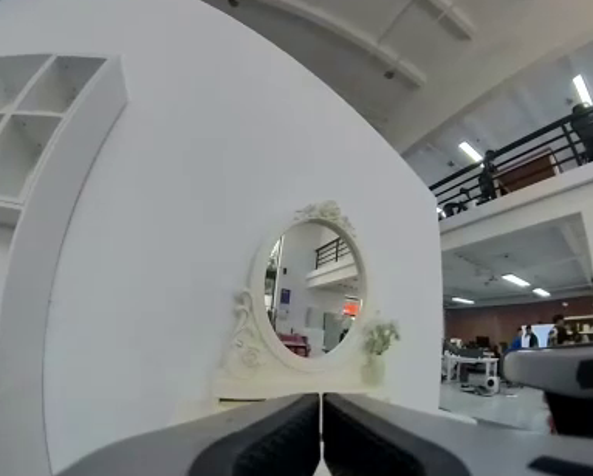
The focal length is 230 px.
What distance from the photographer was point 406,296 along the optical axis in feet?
3.652

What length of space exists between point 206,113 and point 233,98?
6.80 inches

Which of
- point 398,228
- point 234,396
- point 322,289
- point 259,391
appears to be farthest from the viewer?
point 398,228

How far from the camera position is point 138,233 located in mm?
763

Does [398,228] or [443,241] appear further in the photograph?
[443,241]

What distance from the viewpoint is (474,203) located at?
318.4 centimetres

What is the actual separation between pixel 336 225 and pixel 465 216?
308.0cm

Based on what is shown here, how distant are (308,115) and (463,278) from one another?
489.0cm

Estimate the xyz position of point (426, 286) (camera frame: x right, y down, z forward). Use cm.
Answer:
(75.2, 26.3, 120.5)

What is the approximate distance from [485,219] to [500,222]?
0.795 feet

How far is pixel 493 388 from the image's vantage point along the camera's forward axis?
11.104ft

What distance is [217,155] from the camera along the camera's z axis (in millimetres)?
967

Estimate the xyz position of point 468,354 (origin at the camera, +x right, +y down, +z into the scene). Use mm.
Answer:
(4587, 2981, 4754)

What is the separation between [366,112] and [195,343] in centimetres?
597.2

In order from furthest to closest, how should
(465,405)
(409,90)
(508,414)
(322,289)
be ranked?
(409,90)
(465,405)
(508,414)
(322,289)

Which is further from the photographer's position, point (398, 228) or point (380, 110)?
point (380, 110)

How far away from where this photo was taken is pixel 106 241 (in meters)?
0.711

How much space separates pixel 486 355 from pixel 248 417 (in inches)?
278.06

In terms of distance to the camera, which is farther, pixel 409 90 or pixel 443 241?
pixel 409 90

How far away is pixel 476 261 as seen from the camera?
140.06 inches

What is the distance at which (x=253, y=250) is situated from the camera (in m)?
0.902

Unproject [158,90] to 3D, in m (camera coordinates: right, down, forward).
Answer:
(-0.645, -0.704, 0.957)

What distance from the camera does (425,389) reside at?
38.09 inches
